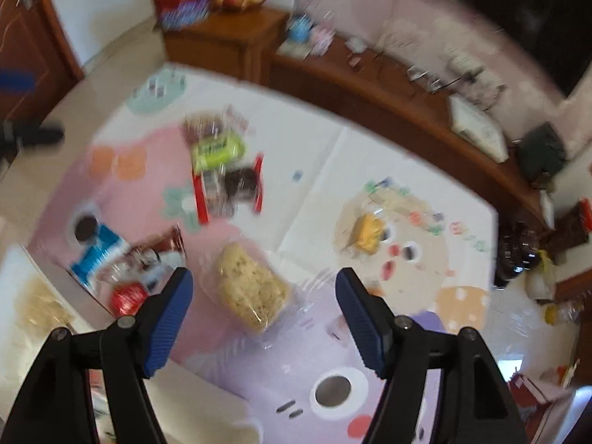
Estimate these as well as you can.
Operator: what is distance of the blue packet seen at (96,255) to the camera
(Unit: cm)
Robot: 23.2
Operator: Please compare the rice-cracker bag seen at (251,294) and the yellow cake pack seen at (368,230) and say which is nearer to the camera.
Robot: rice-cracker bag
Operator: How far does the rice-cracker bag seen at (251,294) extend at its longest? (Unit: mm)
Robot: 80
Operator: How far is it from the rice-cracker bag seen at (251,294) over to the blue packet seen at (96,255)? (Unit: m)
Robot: 0.177
